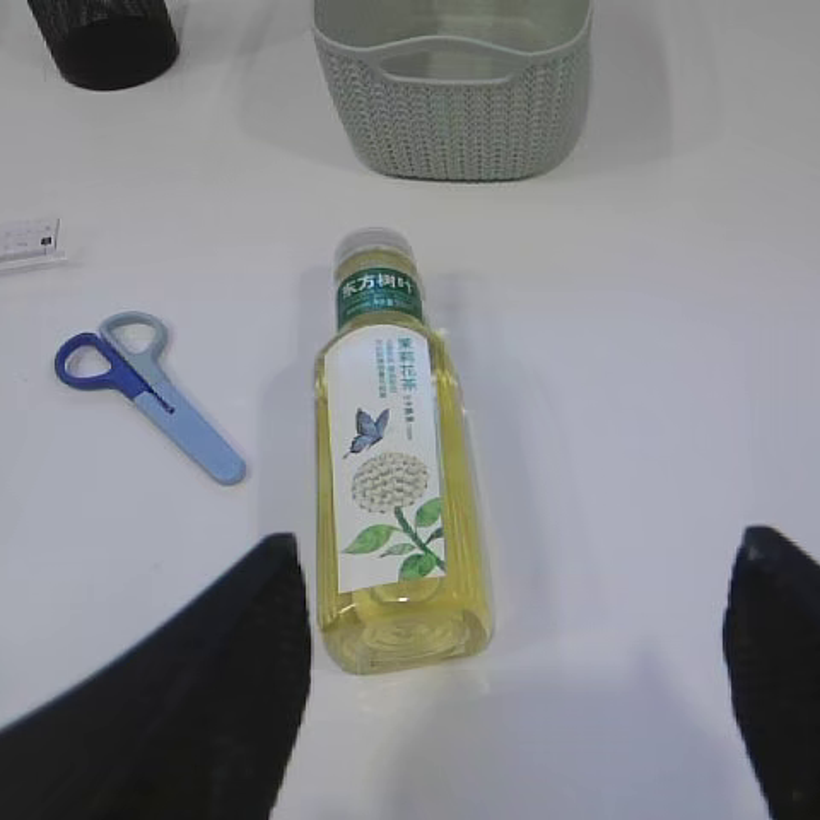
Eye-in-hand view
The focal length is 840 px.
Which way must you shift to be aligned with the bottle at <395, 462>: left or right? It's left for the bottle at <395, 462>.
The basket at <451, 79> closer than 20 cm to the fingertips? No
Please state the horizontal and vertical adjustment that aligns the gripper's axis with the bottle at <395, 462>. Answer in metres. Go 0.042 m left and 0.086 m down.
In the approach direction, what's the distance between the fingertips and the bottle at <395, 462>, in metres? Around 0.176 m forward.
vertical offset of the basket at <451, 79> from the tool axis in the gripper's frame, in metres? It's 0.034 m up in the gripper's frame.
